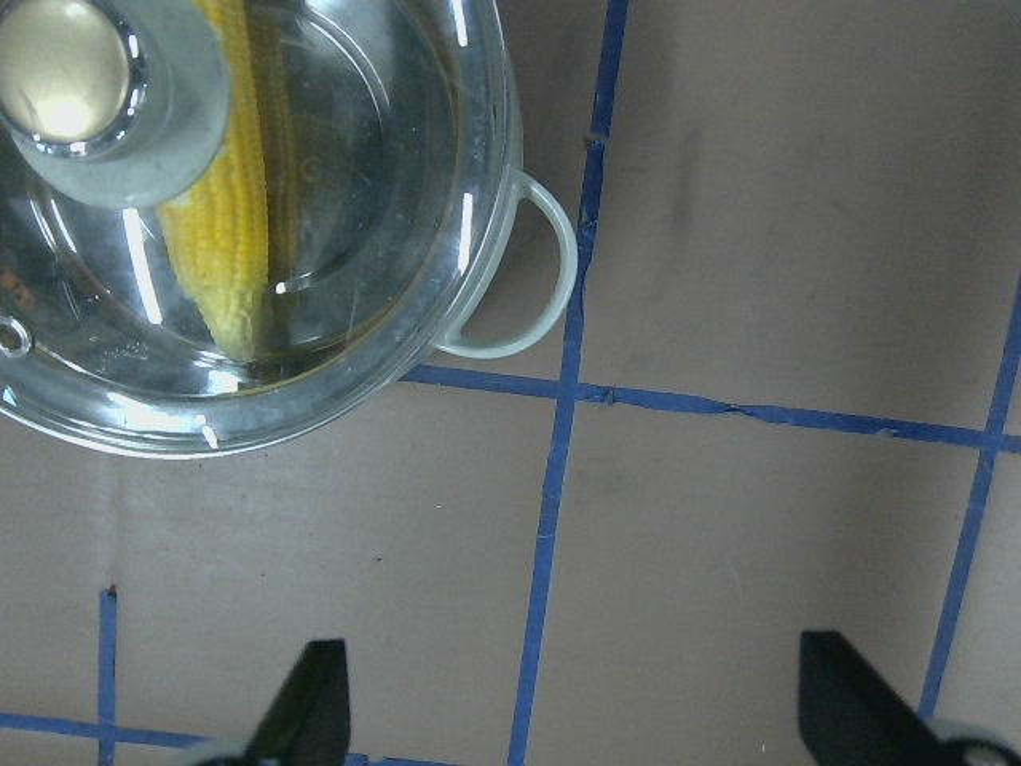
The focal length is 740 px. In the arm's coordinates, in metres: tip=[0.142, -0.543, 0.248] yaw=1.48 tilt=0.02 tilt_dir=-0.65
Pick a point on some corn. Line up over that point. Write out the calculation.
Corn: pixel (214, 224)
Where the gripper would land: (542, 439)
Gap right in the image: about -0.134 m
Gap up in the image: about 0.109 m
Image right, in the arm's axes = (cos(yaw), sin(yaw)) = (cos(1.48), sin(1.48)) = (0.091, 0.996)
Image up, in the arm's axes = (-sin(yaw), cos(yaw)) = (-0.996, 0.091)
Move = gap right * image right + gap up * image up = -0.134 * (0.091, 0.996) + 0.109 * (-0.996, 0.091) = (-0.121, -0.124) m
Target = tip + move = (0.142, -0.543) + (-0.121, -0.124) = (0.021, -0.667) m
Distance to move = sqrt((-0.121)^2 + (-0.124)^2) = 0.173 m
Lined up before the move (within 0.02 m)? 0.173 >= 0.02, so no
